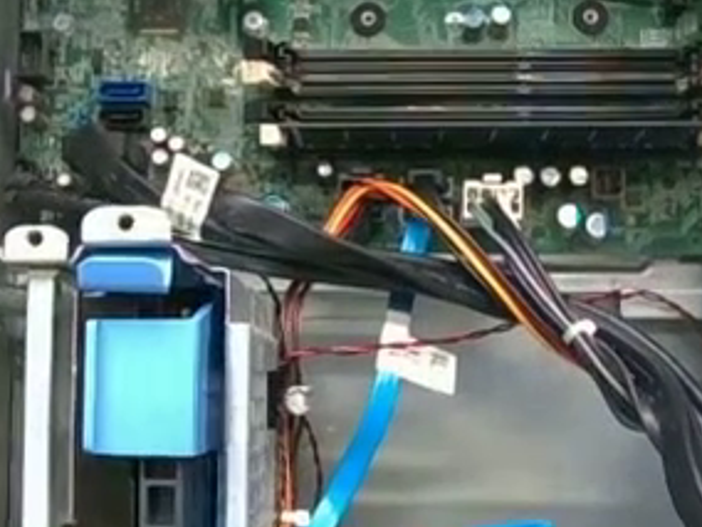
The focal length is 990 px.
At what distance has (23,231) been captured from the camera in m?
0.19

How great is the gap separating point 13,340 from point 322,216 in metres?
0.12

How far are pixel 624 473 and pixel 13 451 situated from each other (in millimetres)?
213

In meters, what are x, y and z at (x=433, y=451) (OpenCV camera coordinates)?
(0.029, 0.066, 0.338)

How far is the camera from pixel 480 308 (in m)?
0.28

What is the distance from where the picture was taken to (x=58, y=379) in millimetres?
194

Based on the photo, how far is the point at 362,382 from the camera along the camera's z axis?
33.9 centimetres

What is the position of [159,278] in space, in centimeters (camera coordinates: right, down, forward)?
(-3.6, 0.3, 18.5)

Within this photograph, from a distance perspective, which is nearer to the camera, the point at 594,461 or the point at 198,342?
the point at 198,342

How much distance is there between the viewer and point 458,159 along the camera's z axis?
32.5cm

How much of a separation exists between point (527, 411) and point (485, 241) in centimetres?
8.1

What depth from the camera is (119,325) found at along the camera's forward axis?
7.39 inches

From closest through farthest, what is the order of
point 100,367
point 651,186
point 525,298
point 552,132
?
point 100,367 → point 525,298 → point 552,132 → point 651,186

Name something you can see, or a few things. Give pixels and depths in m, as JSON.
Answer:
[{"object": "disk", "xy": [154, 471], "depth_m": 0.189}]

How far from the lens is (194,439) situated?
0.609ft

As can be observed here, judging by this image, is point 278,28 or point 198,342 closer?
point 198,342

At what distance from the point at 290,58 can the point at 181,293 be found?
0.15 m

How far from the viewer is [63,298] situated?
19.6 cm
